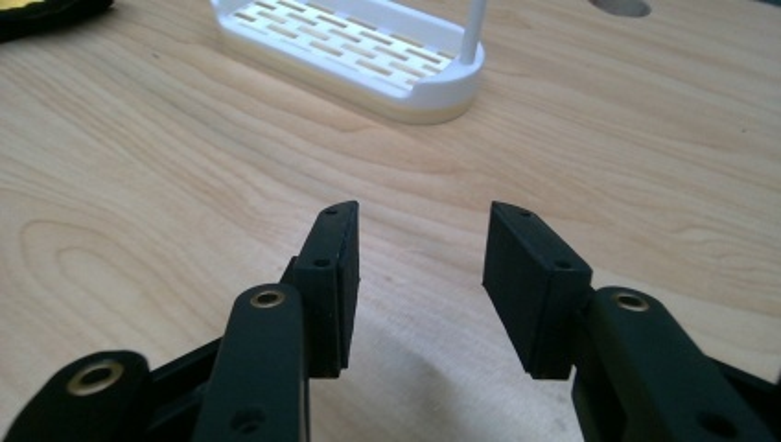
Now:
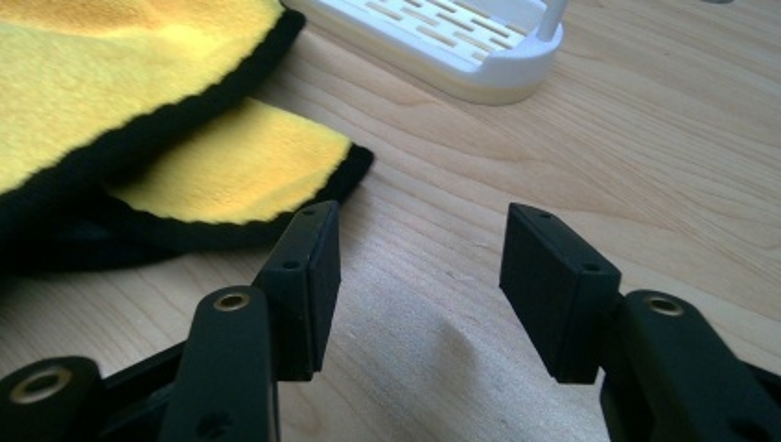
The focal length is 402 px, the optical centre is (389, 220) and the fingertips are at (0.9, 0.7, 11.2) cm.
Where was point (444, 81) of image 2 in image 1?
[382, 107]
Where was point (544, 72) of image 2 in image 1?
[475, 91]
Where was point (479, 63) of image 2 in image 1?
[412, 88]
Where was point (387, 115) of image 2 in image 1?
[331, 141]
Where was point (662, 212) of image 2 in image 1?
[582, 208]
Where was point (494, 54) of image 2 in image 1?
[424, 79]
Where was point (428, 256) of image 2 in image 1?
[368, 265]
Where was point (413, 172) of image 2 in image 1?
[354, 191]
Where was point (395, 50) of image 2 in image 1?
[336, 83]
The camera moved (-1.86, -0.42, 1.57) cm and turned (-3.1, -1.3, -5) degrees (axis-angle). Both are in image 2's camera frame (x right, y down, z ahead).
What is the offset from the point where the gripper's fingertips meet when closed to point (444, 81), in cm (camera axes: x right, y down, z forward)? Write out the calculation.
Match in image 1: (382, 107)
Lens distortion: small
With the camera's turn undone = (382, 107) rotated by (3.1, 1.3, 5) degrees = (402, 83)
Shift in x = 402 - 444 = -42 px
Pixels from centre = 402 - 389 = 13 px
Depth = (focal length * move right - pixels from centre * move ahead) / shift = (402 * (-1.86) - 13 * 1.57) / (-42) = (-747.72 - 20.41) / (-42) = -768.13 / (-42) = 18.3 cm
Right of the camera = (x - centre x) * depth / focal length = (444 - 389) * 18.3 / 402 = 2.5 cm
Down from the camera = (y - centre y) * depth / focal length = (81 - 220) * 18.3 / 402 = -6.3 cm
Offset = (right, down, depth) - fingertips = (2.5, -6.3, 18.3) - (0.9, 0.7, 11.2) = (1.6, -7.0, 7.1) cm
Between the fingers? no
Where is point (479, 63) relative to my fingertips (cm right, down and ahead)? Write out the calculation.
Match in image 1: (412, 88)
Lens distortion: small
With the camera's turn undone = (412, 88) rotated by (3.1, 1.3, 5) degrees = (434, 66)
Shift in x = 434 - 479 = -45 px
Pixels from centre = 434 - 389 = 45 px
Depth = (focal length * move right - pixels from centre * move ahead) / shift = (402 * (-1.86) - 45 * 1.57) / (-45) = (-747.72 - 70.65) / (-45) = -818.37 / (-45) = 18.2 cm
Right of the camera = (x - centre x) * depth / focal length = (479 - 389) * 18.2 / 402 = 4.1 cm
Down from the camera = (y - centre y) * depth / focal length = (63 - 220) * 18.2 / 402 = -7.1 cm
Offset = (right, down, depth) - fingertips = (4.1, -7.1, 18.2) - (0.9, 0.7, 11.2) = (3.2, -7.8, 7.0) cm
Between the fingers? no
